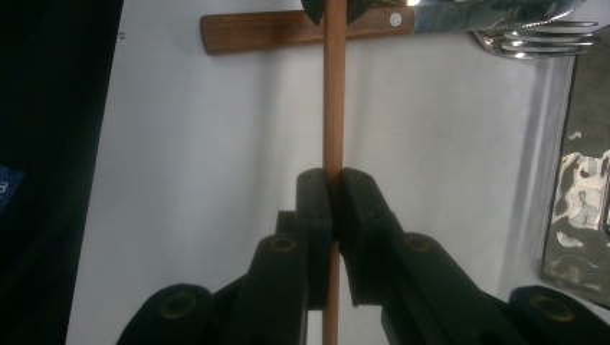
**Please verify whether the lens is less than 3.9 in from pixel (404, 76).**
no

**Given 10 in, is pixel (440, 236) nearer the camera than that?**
yes

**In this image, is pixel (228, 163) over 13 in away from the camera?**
no

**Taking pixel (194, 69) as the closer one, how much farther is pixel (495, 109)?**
The depth gap between pixel (194, 69) and the farther pixel (495, 109) is 1.3 in.

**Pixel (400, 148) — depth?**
Pixel (400, 148) sits 6.5 in from the camera.

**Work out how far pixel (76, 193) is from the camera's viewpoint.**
The camera sees pixel (76, 193) at a depth of 6.1 in.

